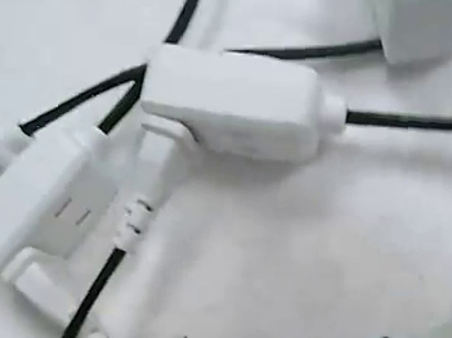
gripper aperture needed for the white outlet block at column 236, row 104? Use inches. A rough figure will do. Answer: 1 in
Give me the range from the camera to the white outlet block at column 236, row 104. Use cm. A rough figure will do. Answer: 14 cm
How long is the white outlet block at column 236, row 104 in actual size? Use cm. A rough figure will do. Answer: 5 cm
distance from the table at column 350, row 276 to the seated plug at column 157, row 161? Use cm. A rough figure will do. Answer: 6 cm
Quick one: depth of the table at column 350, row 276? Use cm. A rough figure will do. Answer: 15 cm
